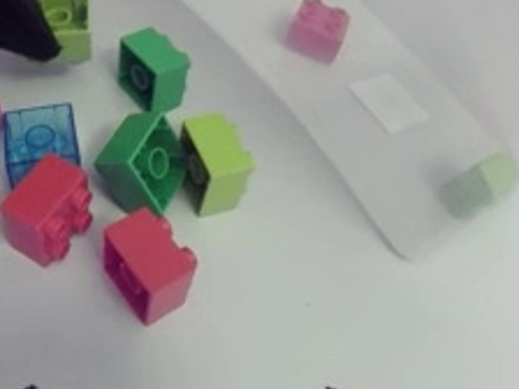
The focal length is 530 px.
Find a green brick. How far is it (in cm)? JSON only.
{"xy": [142, 158], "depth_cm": 21.1}
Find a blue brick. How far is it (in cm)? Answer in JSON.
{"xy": [38, 128], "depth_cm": 21.9}
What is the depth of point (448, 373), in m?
0.22
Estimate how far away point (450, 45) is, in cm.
29.1
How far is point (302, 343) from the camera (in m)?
0.21
